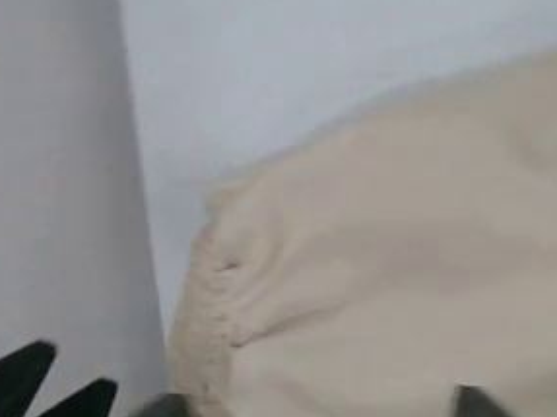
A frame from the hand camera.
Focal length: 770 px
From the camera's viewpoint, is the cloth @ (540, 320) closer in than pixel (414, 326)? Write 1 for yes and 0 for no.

1

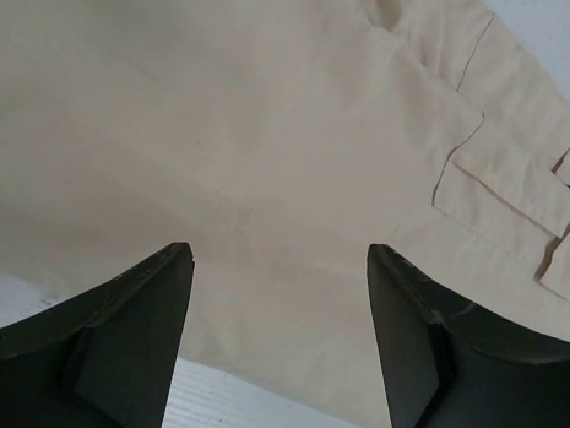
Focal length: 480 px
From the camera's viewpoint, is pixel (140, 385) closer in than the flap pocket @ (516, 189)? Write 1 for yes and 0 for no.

1

